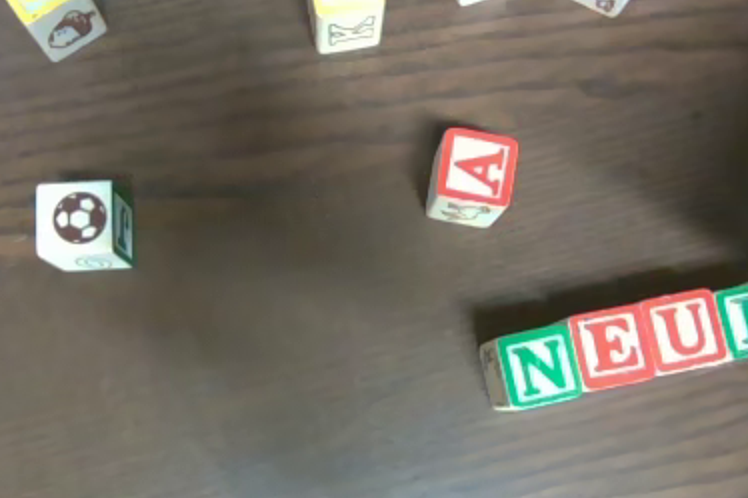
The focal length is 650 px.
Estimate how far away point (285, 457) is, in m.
0.278
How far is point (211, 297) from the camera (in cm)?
28.5
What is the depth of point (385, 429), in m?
0.280
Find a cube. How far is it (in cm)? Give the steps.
Position in the image: (475, 169)
Opposite edges: (434, 171), (513, 185)
Apparent span = sqrt((513 - 434)^2 + (185 - 171)^2) = 80 px
Real span: about 3.2 cm
Depth = focal length * real span / apparent span = 650 * 3.2 / 80 = 26.0 cm
